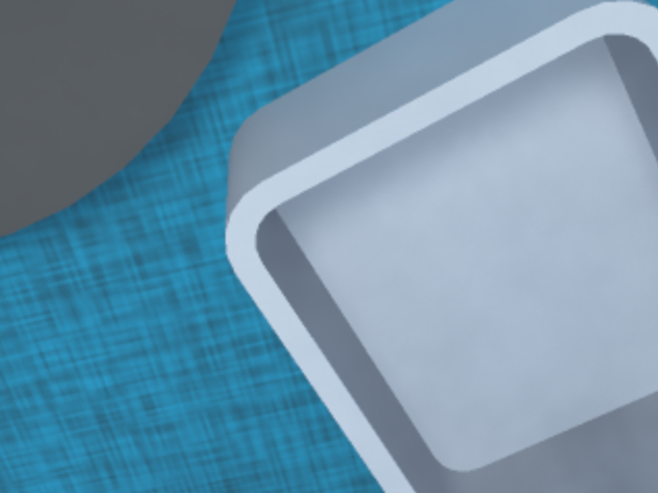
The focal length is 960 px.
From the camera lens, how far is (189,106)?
7.84 inches

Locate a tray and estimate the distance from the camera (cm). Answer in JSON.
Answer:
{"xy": [528, 278], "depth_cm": 22.1}

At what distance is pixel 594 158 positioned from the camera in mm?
209

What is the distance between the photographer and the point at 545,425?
24.2 centimetres

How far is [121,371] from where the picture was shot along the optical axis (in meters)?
0.229
